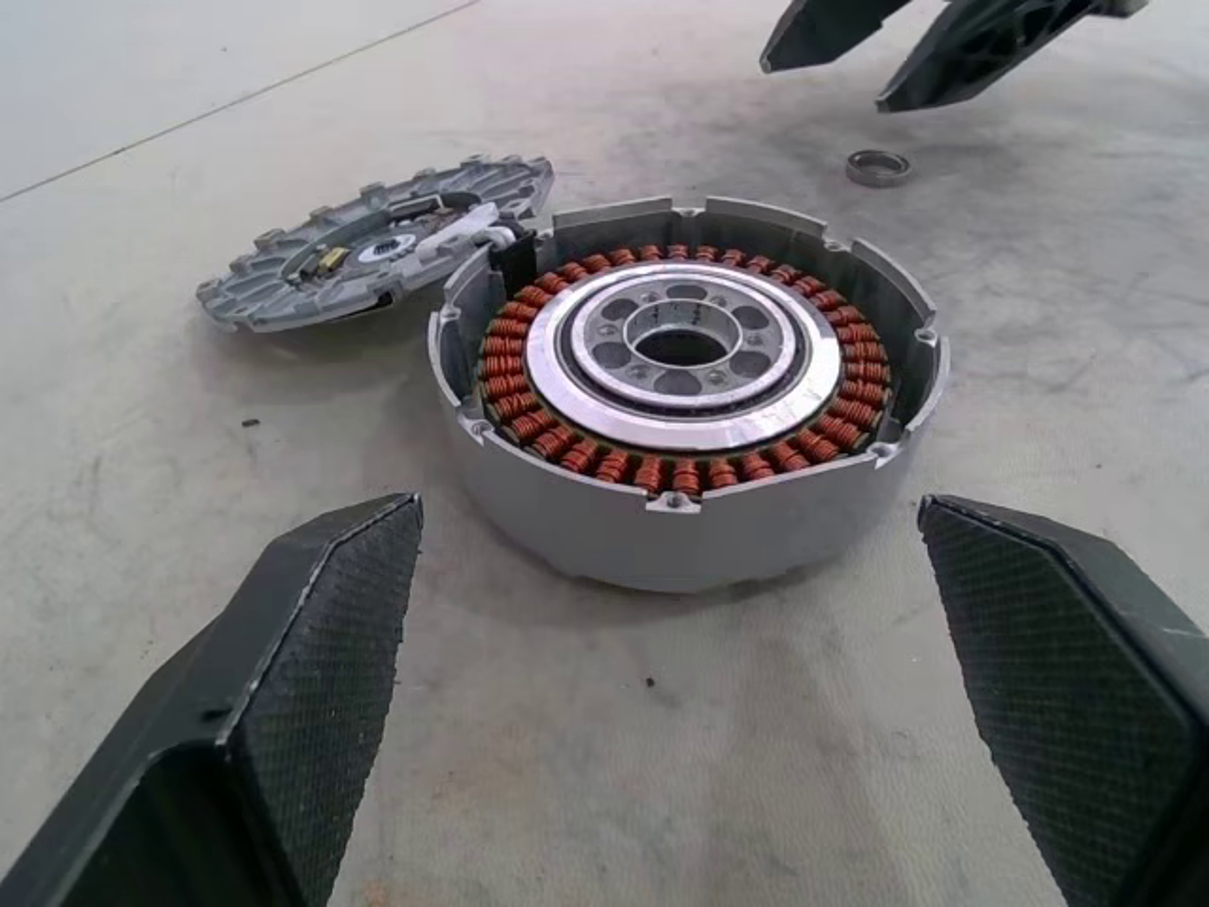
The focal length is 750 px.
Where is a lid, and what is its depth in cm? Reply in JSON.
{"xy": [367, 250], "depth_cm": 17.9}
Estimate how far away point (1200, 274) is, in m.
0.186
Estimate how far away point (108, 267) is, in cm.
19.4
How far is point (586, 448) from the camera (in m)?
0.118
